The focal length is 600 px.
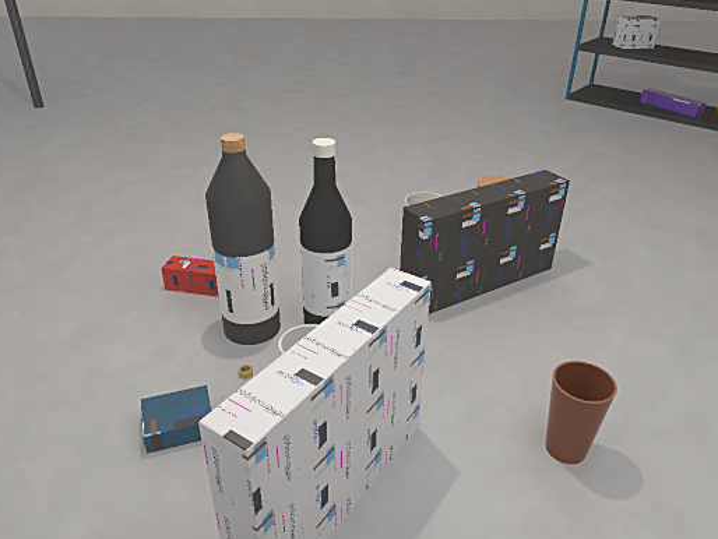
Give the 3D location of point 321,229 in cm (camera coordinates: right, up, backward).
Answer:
(-5.1, 5.5, -82.6)

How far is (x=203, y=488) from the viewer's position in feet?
2.259

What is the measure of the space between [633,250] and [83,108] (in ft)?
5.409

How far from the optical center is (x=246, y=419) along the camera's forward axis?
1.566ft

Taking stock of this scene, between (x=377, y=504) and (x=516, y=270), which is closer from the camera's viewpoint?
(x=377, y=504)

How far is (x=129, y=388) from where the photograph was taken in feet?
2.707

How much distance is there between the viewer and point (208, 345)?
0.905 m

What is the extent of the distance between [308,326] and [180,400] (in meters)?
0.186

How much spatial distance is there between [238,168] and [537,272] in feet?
1.922

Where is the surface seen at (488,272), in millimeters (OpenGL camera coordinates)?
(220, -6, -1007)

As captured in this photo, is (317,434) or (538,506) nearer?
(317,434)

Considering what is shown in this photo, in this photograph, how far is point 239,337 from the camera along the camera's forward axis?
900mm

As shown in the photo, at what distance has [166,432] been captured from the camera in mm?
722

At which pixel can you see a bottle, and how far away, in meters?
(324,240), 0.834 meters

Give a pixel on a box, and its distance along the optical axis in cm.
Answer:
(484, 236), 95.7 cm

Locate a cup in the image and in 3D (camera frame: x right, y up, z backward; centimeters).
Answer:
(574,414), at (24.3, -16.3, -66.7)

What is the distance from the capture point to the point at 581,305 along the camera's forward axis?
1003 mm

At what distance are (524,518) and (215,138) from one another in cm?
133.0

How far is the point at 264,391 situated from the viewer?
504 millimetres
